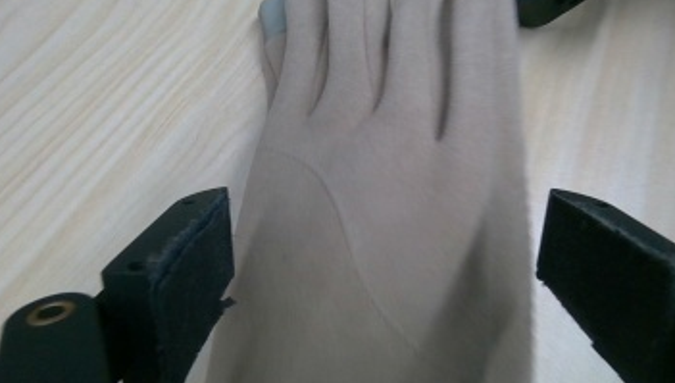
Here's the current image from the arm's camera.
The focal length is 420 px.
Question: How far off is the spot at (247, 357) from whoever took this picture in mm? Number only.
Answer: 119

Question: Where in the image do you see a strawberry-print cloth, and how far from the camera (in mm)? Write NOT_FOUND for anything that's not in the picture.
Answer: NOT_FOUND

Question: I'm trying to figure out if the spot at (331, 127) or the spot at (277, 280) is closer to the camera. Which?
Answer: spot at (277, 280)

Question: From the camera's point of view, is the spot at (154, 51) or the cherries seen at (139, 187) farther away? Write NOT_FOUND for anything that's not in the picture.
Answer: NOT_FOUND

